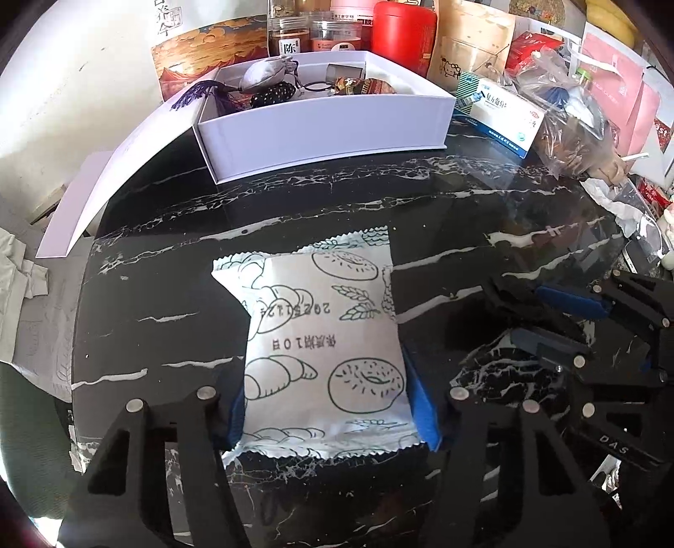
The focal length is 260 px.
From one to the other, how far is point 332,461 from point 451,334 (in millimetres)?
92

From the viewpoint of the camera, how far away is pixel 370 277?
4.11 inches

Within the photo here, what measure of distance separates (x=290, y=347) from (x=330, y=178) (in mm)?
153

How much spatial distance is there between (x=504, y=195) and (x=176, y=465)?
31.7cm

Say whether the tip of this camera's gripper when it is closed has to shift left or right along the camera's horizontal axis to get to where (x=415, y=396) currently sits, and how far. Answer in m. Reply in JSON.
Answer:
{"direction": "right", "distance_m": 0.029}

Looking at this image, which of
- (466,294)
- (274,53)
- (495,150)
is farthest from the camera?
(274,53)

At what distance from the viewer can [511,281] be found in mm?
149

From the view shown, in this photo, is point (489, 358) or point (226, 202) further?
point (226, 202)

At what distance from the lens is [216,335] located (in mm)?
130

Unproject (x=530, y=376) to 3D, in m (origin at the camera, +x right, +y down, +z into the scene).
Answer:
(0.120, 0.064, 0.114)

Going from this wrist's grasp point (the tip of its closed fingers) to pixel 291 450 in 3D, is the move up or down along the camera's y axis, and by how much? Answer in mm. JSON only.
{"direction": "down", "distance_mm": 28}

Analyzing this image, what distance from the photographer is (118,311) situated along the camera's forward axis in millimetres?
134

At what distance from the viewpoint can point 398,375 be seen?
0.279 feet

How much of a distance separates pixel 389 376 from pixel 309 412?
3.0cm

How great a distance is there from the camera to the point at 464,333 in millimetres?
131

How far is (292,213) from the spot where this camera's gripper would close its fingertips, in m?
0.09

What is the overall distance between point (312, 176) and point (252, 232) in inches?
2.72

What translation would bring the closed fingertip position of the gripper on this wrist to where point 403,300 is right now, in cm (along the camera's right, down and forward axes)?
(4.0, -1.8, 1.2)

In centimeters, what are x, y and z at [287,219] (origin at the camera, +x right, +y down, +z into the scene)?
(-3.1, -3.5, 17.3)

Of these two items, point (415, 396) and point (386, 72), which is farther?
point (386, 72)

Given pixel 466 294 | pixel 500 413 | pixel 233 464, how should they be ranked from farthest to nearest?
pixel 466 294 → pixel 233 464 → pixel 500 413

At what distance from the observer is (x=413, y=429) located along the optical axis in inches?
3.16

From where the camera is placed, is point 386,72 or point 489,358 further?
point 386,72

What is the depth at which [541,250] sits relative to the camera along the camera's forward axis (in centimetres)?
16.5

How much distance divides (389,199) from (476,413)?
15.7 centimetres

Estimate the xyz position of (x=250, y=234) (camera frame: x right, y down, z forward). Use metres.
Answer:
(-0.055, -0.025, 0.166)

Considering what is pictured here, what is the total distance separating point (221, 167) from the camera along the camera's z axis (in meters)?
0.18
